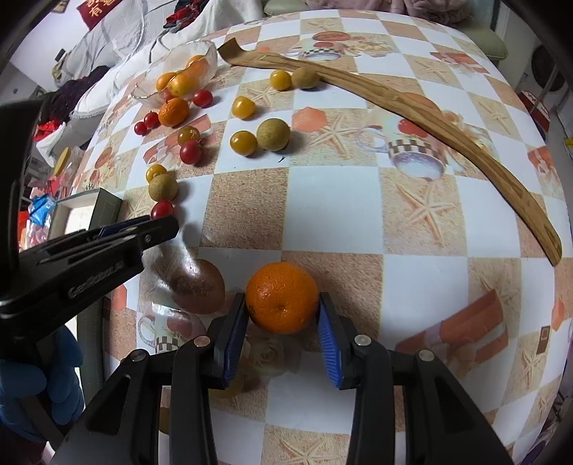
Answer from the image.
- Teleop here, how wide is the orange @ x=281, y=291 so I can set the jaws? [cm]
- 3.7 centimetres
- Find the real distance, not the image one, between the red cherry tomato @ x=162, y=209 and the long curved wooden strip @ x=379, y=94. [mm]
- 208 millimetres
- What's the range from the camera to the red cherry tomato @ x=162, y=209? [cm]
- 15.5 centimetres
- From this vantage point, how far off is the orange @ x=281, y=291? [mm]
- 103 millimetres
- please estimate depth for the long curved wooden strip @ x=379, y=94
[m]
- 0.145 metres
